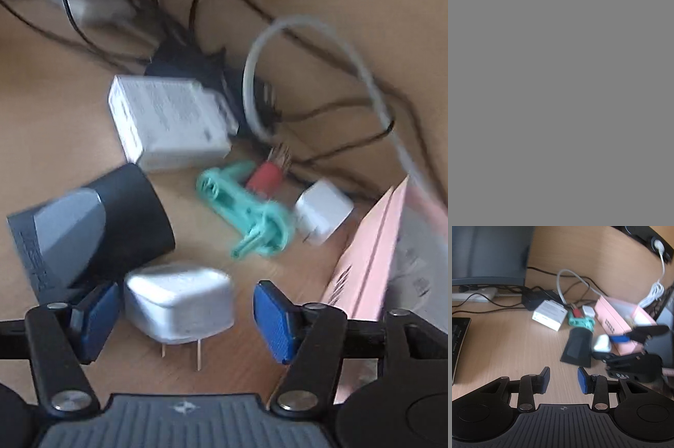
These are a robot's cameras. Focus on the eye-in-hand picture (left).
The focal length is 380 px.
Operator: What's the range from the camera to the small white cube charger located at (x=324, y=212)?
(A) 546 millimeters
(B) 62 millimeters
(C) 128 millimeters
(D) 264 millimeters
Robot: D
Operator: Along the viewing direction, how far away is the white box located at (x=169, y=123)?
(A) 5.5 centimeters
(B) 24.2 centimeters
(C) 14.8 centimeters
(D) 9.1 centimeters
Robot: B
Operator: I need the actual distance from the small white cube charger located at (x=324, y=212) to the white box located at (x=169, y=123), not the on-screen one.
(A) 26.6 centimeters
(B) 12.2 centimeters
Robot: B
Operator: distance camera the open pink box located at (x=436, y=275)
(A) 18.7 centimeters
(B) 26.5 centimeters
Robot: B
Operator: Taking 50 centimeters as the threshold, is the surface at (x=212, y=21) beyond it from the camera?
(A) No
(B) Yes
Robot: A
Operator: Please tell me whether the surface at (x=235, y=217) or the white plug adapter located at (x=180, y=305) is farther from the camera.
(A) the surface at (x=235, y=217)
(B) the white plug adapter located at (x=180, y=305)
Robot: A
